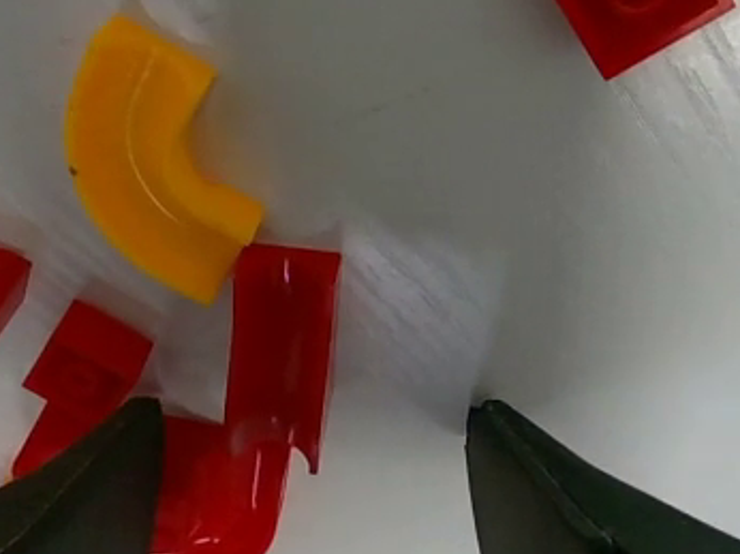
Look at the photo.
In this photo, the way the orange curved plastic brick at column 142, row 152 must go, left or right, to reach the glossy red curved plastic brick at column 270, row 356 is right.
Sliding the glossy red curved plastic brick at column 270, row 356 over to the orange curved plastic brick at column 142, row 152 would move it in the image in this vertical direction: up.
